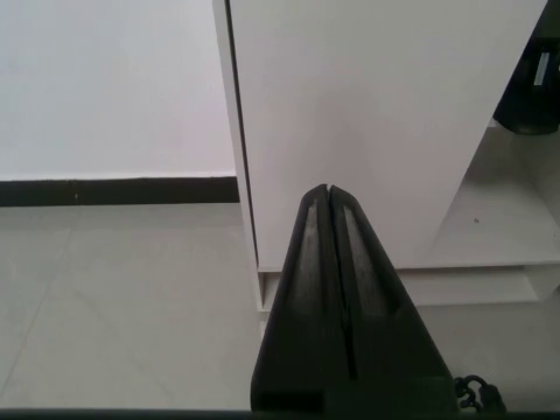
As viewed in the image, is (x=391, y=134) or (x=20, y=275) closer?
(x=391, y=134)

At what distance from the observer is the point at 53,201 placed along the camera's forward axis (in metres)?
0.701

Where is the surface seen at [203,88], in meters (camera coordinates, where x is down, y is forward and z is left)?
(-0.178, 0.562, 0.110)

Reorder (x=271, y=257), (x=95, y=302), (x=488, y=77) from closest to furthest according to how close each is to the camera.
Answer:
(x=488, y=77) → (x=271, y=257) → (x=95, y=302)

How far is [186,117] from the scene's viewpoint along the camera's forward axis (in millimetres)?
596

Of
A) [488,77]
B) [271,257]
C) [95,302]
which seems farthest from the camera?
[95,302]

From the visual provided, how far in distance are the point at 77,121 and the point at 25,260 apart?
0.833 feet

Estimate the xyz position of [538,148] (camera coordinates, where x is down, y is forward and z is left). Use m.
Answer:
(-0.091, 0.544, -0.384)

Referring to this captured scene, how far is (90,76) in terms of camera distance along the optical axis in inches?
21.73

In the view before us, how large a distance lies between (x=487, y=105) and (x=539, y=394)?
16.98 inches

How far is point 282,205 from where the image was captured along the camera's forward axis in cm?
41.0

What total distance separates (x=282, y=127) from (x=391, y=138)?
100mm

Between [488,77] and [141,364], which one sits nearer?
[488,77]

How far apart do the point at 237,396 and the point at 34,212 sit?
504 mm

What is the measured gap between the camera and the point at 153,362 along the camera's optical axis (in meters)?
0.543

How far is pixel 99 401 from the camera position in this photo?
51.0 centimetres

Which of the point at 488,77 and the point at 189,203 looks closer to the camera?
the point at 488,77

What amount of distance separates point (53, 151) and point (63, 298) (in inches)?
9.41

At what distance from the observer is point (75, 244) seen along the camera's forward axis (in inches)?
26.32

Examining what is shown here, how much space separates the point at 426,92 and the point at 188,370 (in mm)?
465

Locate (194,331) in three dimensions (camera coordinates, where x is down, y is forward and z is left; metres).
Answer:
(0.181, 0.570, 0.127)

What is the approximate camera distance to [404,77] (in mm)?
301

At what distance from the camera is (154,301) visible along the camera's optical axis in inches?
23.72
